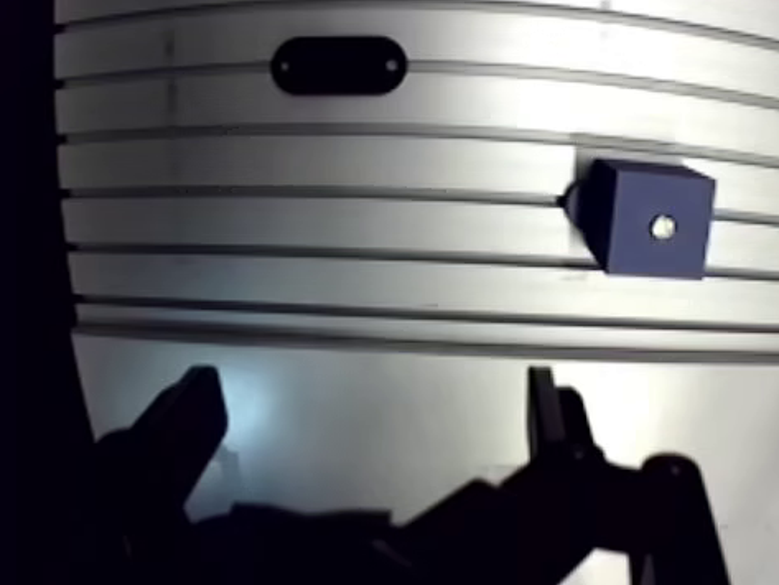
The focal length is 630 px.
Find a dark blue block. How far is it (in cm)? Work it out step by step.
Position in the image: (638, 206)
Opposite edges: (633, 273), (643, 163)
Apparent span = √((643 - 633)² + (273 - 163)²) = 110 px
True span ≈ 7.8 cm
Depth = focal length × true span / apparent span = 630 × 7.8 / 110 = 44.7 cm
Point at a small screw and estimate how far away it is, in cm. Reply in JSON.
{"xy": [666, 226], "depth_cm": 42.7}
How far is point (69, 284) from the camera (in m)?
0.501
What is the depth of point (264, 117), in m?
0.458
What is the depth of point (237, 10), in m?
0.429
